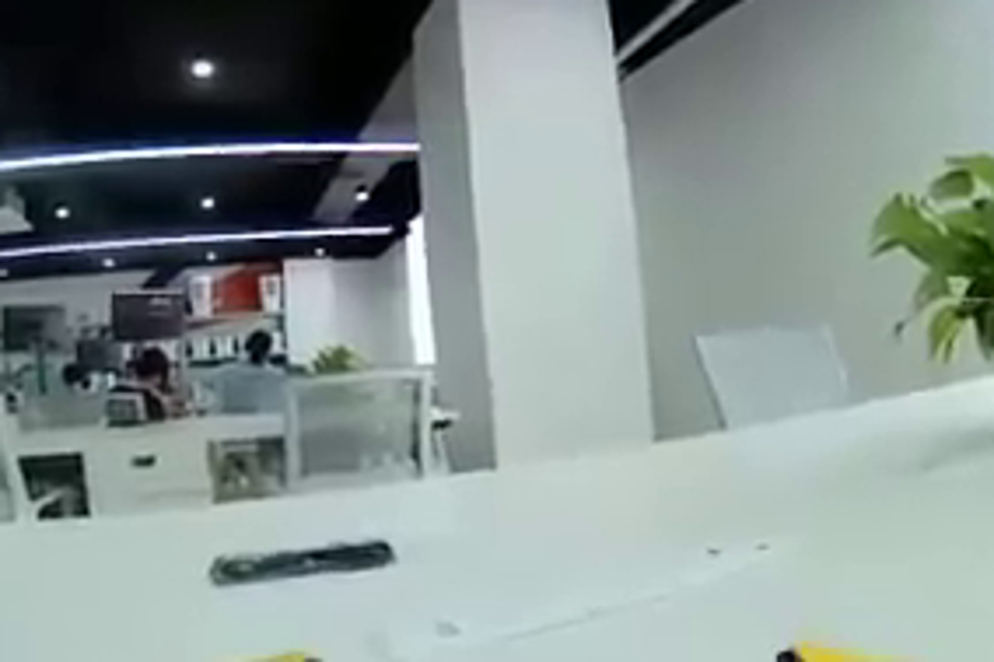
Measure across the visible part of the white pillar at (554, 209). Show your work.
True size ≈ 90.0 cm
Endpoints: (424, 220), (630, 203)
Size in pixels = √((630 − 424)² + (220 − 203)²) = 207 px
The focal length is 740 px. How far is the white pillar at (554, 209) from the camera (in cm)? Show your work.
Distance = focal length × true size ÷ size in pixels = 740 × 90.0 ÷ 207 = 321.7 cm
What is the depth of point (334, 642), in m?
0.355
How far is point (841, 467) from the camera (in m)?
0.700
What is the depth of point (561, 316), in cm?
301.5
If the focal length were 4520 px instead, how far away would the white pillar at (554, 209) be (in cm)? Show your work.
Distance = focal length × true size ÷ size in pixels = 4520 × 90.0 ÷ 207 = 1965.2 cm
